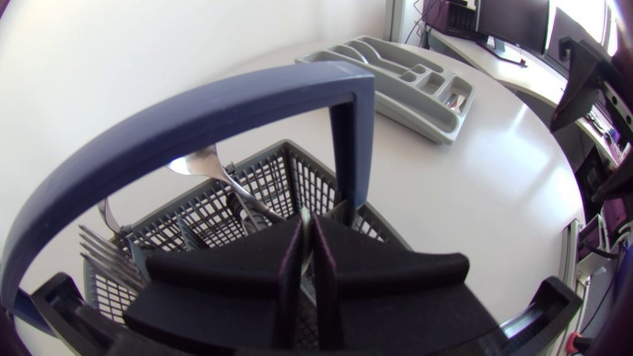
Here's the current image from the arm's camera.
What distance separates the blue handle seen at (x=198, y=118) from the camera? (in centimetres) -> 4.5
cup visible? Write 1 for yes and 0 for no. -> 0
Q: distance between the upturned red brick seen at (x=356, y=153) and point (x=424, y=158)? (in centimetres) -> Upturned red brick not visible.
